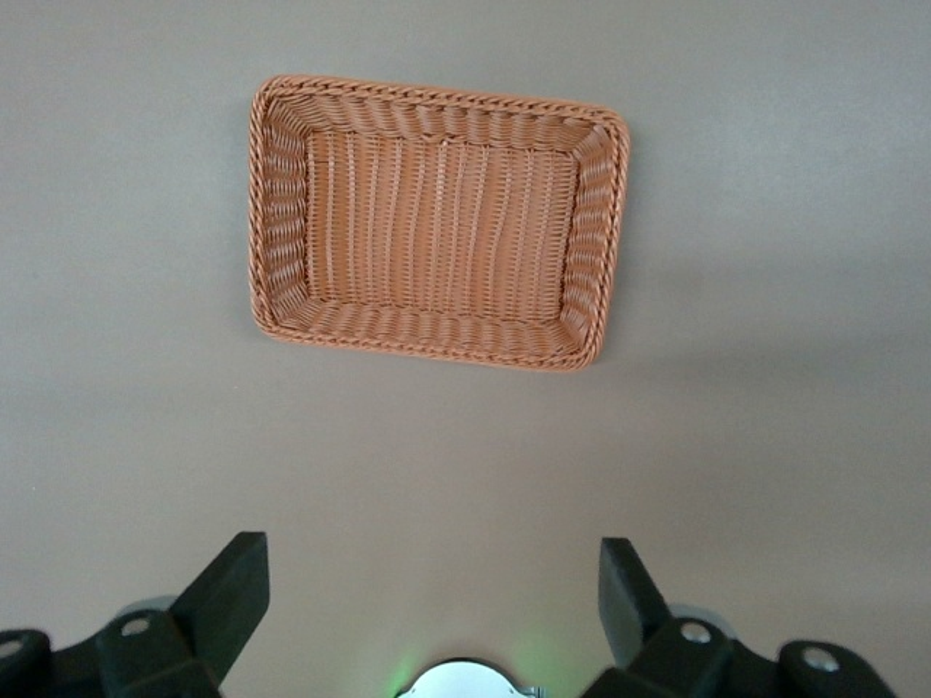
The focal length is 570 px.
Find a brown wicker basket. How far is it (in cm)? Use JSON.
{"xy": [431, 221], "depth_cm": 57.7}
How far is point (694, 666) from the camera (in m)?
0.10
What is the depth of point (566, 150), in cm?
54.7
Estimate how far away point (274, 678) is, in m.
0.73
